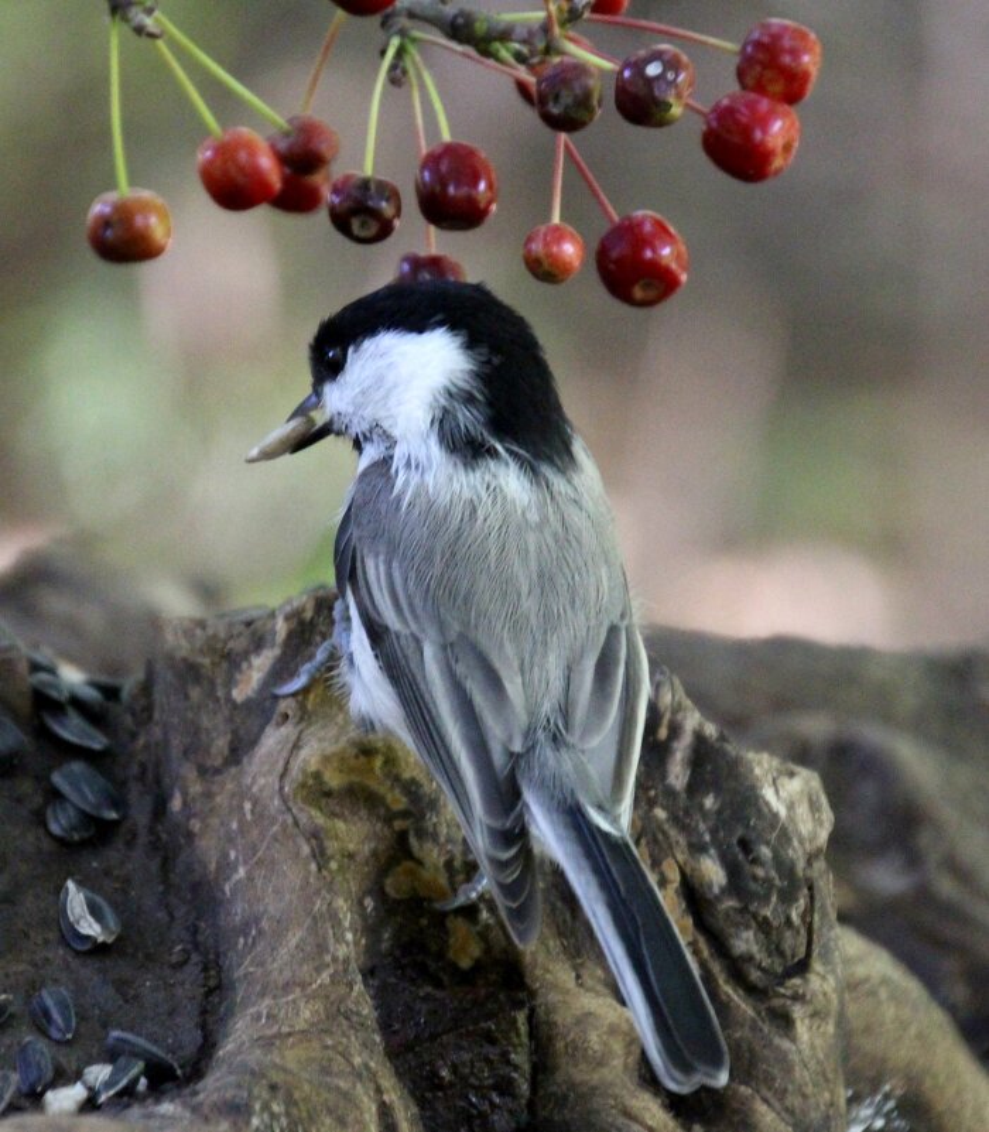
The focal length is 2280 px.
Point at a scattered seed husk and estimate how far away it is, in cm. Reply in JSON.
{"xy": [146, 1054], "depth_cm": 27.5}
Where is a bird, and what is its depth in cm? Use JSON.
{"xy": [496, 625], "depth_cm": 29.6}
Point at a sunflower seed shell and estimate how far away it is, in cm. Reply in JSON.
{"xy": [89, 790], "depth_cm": 31.7}
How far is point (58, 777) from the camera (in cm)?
31.8
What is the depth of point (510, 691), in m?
0.292
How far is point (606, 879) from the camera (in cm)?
27.2
